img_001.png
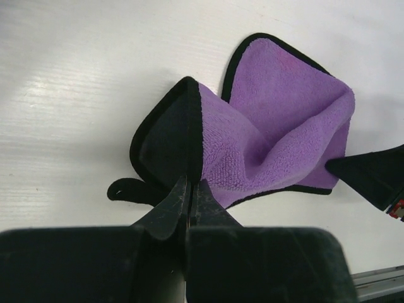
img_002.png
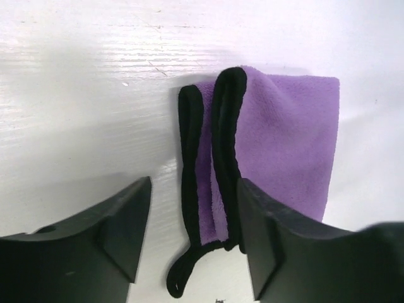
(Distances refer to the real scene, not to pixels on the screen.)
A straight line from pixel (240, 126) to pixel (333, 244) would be 5 inches long.
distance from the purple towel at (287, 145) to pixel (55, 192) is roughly 6 inches
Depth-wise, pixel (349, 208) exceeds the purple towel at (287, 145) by 5 inches.
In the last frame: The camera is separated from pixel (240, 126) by 7 inches.
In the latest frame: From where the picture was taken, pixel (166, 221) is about 7 inches away.
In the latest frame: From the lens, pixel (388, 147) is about 13 inches away.
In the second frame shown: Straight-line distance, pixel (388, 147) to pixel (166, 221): 13 inches.
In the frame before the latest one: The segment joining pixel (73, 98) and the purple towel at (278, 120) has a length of 8 inches.
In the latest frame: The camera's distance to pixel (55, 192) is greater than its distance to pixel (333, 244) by 4 inches.
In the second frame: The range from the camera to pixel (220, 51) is 7 inches.
